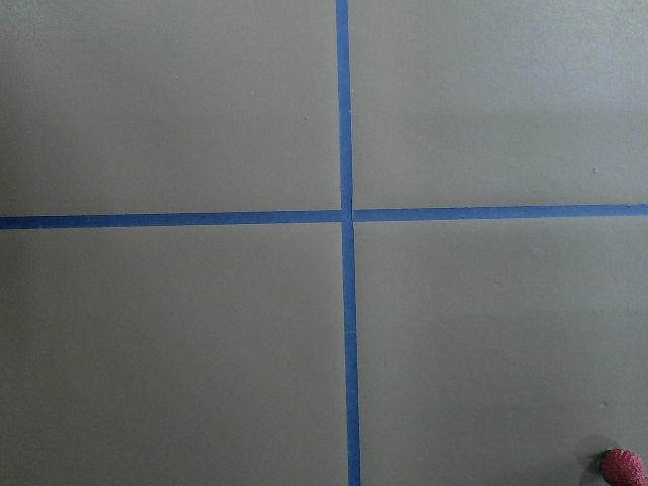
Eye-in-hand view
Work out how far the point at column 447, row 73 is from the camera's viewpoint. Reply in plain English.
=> The estimated depth of the point at column 447, row 73 from the camera is 0.381 m.
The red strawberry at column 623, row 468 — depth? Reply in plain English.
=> The red strawberry at column 623, row 468 is at a depth of 0.356 m.
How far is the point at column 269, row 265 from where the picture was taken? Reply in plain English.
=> The point at column 269, row 265 sits 0.371 m from the camera.
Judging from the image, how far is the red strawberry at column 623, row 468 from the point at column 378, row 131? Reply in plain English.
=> The real-world distance between the red strawberry at column 623, row 468 and the point at column 378, row 131 is approximately 0.321 m.
